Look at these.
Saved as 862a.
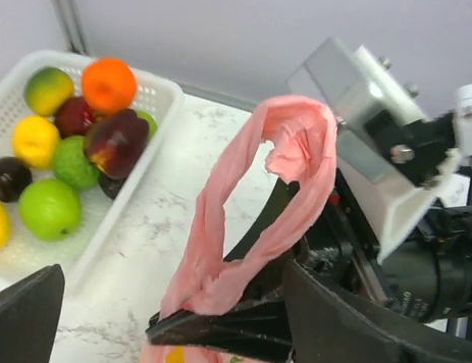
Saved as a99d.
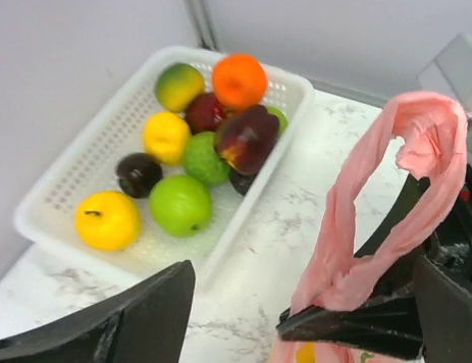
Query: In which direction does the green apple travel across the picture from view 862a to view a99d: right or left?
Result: Right
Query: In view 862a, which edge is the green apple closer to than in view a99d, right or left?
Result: Left
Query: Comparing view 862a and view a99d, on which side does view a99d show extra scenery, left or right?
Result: Left
